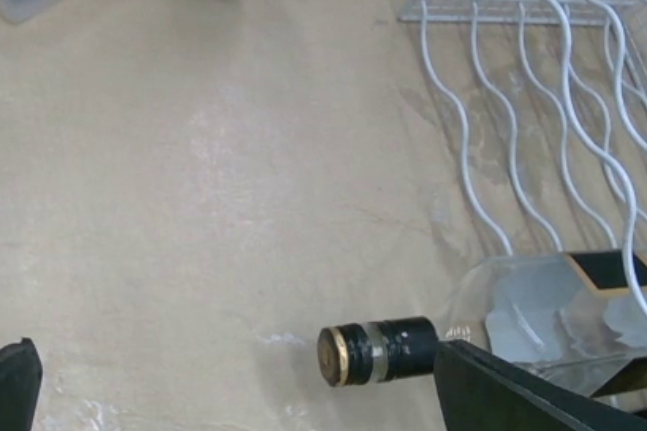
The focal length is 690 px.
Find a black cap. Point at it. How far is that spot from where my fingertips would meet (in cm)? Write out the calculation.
Where the fingertips would meet: at (237, 355), depth: about 14.6 cm
Black cap: at (382, 350), depth: about 32.0 cm
Forward = object depth - fingertip depth = 32.0 - 14.6 = 17.4 cm
Right of the fingertips: about 6.5 cm
Down from the fingertips: about 4.1 cm
Total distance = sqrt(forward^2 + right^2 + down^2) = sqrt(17.4^2 + 6.5^2 + 4.1^2) = 19.0 cm
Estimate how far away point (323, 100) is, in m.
0.441
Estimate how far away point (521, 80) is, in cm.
49.4
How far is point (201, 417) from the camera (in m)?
0.342
